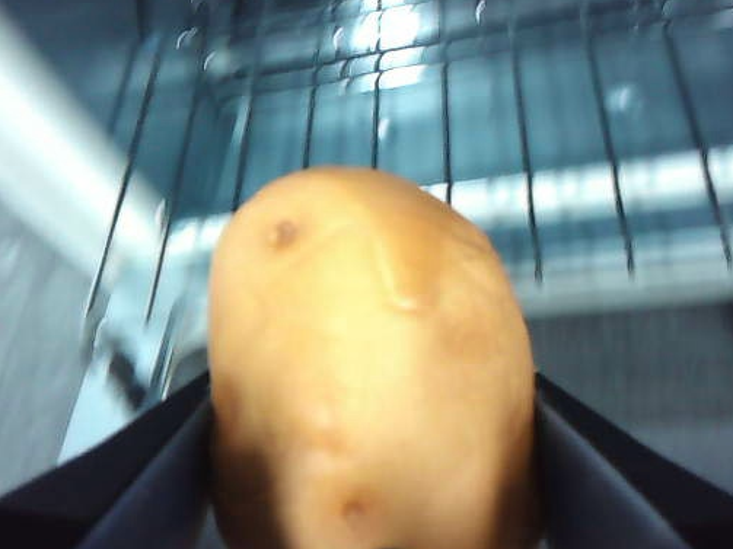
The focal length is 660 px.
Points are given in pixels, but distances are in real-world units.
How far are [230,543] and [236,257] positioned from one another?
4.3 centimetres

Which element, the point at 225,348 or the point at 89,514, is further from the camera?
the point at 225,348

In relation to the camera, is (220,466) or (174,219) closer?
(220,466)

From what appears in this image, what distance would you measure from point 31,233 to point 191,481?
0.29 m

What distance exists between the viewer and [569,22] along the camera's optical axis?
298 mm

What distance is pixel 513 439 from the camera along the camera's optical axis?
9.9 centimetres

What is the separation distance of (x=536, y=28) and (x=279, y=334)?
0.26m

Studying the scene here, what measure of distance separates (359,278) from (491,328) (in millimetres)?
23

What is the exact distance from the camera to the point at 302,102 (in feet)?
1.04

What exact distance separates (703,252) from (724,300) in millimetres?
21

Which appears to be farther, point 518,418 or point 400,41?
point 400,41

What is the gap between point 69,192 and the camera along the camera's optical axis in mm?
223

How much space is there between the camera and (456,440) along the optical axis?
0.09 meters

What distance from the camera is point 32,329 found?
0.31 metres

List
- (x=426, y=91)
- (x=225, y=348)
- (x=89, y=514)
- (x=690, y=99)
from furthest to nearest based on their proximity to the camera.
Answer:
(x=426, y=91), (x=690, y=99), (x=225, y=348), (x=89, y=514)

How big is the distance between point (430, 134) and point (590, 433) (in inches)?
8.22

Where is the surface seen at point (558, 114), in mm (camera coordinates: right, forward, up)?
(82, 277, 69)

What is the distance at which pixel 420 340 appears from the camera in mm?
90

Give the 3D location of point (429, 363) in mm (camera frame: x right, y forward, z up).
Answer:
(9, 90, -12)

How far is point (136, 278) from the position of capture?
26.7cm

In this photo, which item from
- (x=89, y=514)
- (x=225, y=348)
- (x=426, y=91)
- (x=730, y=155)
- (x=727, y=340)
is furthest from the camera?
(x=426, y=91)

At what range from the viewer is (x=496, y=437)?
0.312ft

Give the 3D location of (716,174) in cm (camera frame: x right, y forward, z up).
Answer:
(11.4, 21.2, 3.3)
